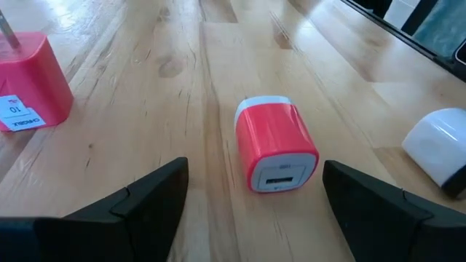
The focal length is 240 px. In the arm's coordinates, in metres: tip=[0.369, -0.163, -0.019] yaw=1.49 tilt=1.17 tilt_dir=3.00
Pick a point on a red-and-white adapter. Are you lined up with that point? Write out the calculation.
Red-and-white adapter: pixel (275, 145)
Going straight down, the gripper lands at: (256, 174)
Error right in the picture ≈ 0.002 m
Error up in the picture ≈ -0.008 m (measured parallel to the ground, though from here the point appears above the landing spot)
Picture right, in the arm's axes = (cos(yaw), sin(yaw)) = (cos(1.49), sin(1.49)) = (0.081, 0.997)
Picture up, in the arm's axes = (-sin(yaw), cos(yaw)) = (-0.997, 0.081)
Move = error right × picture right + error up × picture up = 0.002 × (0.081, 0.997) + (-0.008) × (-0.997, 0.081) = (0.008, 0.001) m
Goal = tip + move = (0.369, -0.163) + (0.008, 0.001) = (0.377, -0.162) m
Length of the move = √(0.008² + 0.001²) = 0.008 m
Lined up (within 0.02 m)? 0.008 < 0.02, so yes
